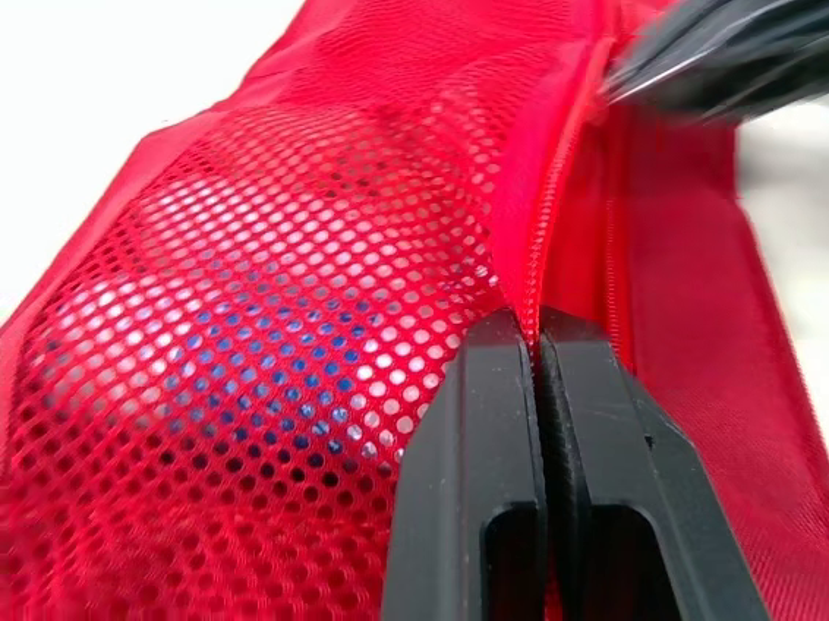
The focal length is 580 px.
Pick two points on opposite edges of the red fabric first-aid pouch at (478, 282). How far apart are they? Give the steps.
Physical size ~ 16.9 cm
Edge pixels: (40, 282), (768, 282)
Size in pixels = 768 - 40 = 728 px
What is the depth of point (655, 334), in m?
0.13
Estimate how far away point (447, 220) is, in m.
0.12
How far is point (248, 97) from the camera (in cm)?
20.3
